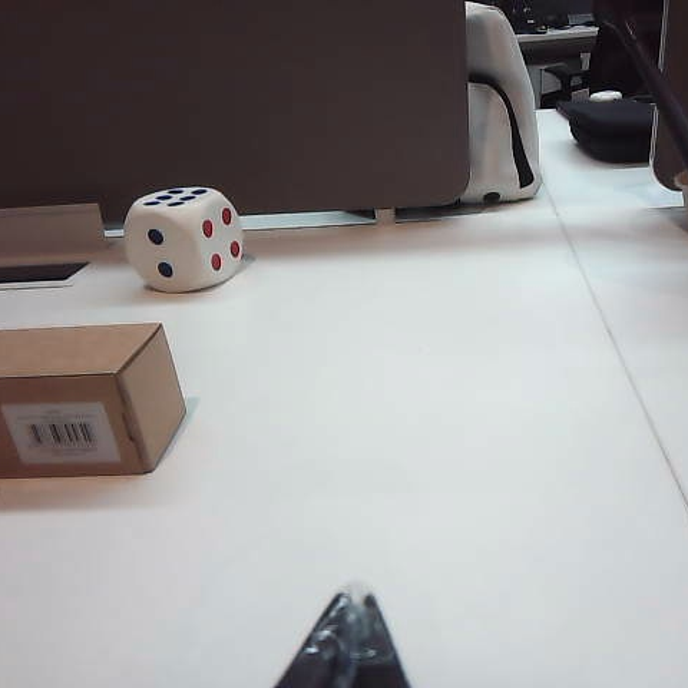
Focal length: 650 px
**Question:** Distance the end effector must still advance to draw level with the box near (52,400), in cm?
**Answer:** 22.5 cm forward.

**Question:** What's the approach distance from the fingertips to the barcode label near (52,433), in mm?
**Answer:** 223 mm ahead.

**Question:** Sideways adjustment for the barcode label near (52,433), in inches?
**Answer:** Looks like 7.9 in to the left.

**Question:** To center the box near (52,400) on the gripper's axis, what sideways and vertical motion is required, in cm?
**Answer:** The alignment correction needed for the box near (52,400) in the gripper's own frame is 19.6 cm to the left and 13.5 cm down.

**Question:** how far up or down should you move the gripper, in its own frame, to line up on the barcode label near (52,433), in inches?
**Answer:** In the gripper frame, the vertical correction needed to align with the barcode label near (52,433) is 6.2 in down.

